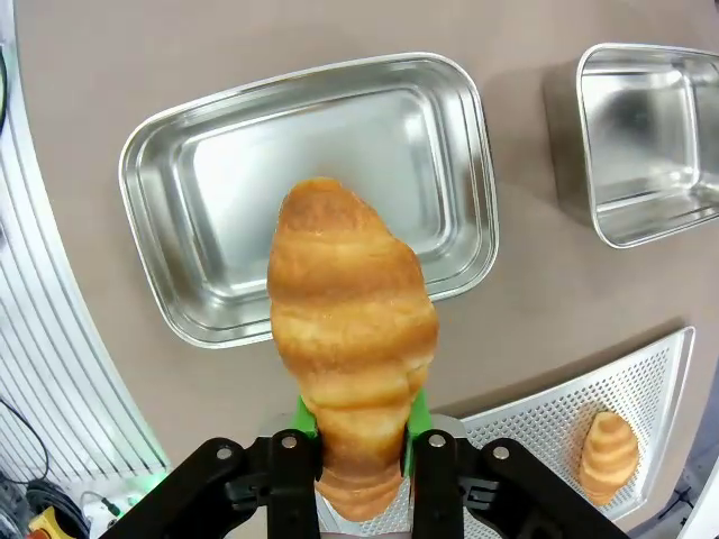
Not the length, the width: how wide is the bread at (349, 326)? In centimetres, please. Use a full sentence.

The bread at (349, 326) is approximately 4.4 cm in width.

What depth does the camera see the bread at (349, 326) at? In centimetres, please. Use a full sentence.

From the viewpoint of this photo, the bread at (349, 326) is 10.4 cm away.

